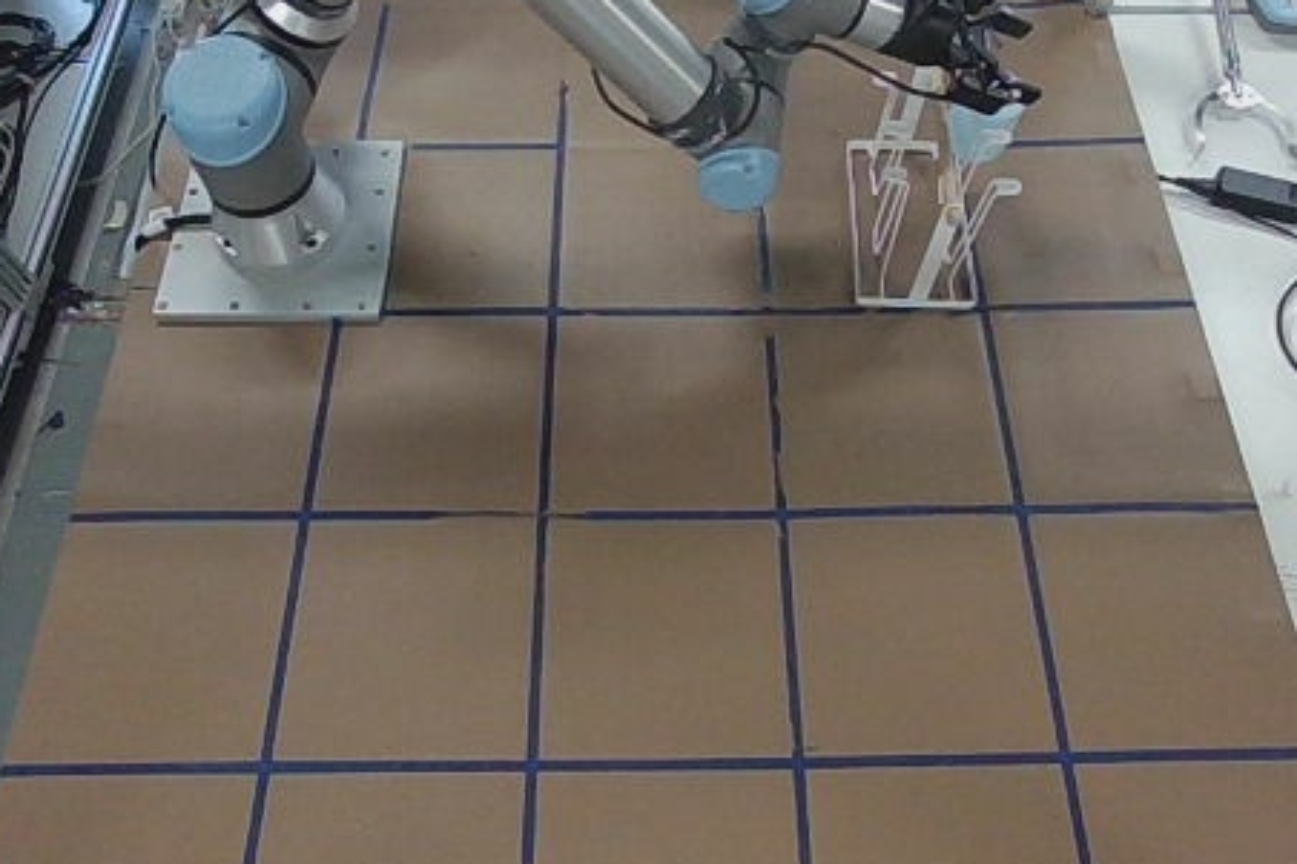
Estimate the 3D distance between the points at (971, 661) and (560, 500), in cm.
42.1
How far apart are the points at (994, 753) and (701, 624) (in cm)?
28.4
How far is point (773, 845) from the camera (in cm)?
91.0
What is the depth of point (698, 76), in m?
0.924
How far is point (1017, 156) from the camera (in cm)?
128.6
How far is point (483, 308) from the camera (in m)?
1.184
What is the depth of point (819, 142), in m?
1.299
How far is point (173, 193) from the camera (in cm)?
125.3
